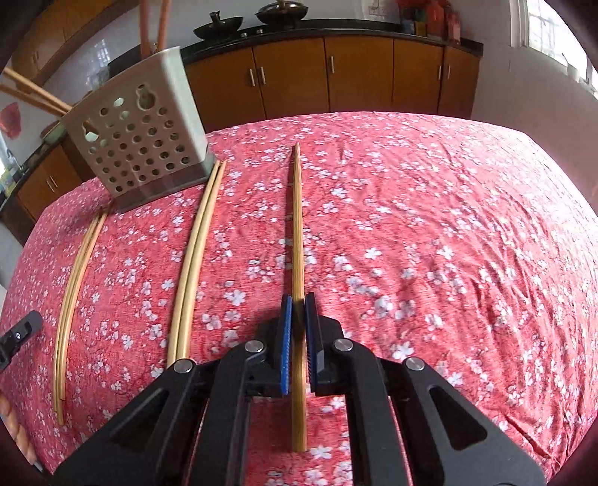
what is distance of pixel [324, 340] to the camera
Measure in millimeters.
About 85 millimeters

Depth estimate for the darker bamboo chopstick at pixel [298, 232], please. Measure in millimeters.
About 162 millimeters

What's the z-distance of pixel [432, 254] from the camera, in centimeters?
About 14.1 centimeters

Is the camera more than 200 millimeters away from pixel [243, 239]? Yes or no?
No

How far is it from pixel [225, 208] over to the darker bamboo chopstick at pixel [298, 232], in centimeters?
About 7.3 centimeters

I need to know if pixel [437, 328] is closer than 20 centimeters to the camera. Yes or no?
Yes

